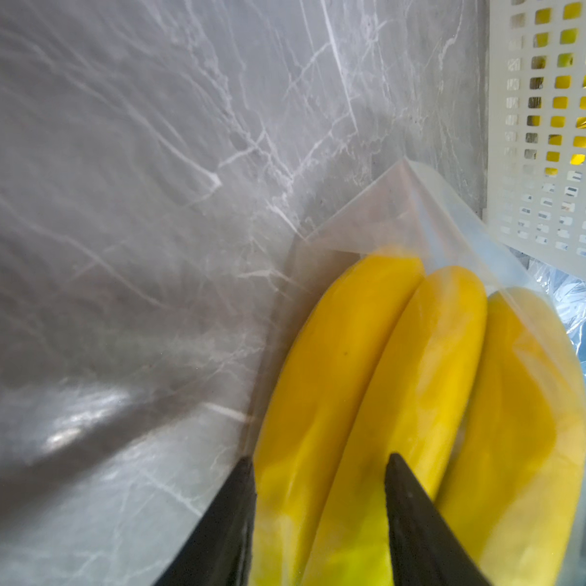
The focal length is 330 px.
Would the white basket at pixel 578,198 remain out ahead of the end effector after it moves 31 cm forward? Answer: no
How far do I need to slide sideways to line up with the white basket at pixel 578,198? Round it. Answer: right: 17 cm
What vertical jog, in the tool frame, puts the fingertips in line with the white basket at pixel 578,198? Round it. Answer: up: 4 cm
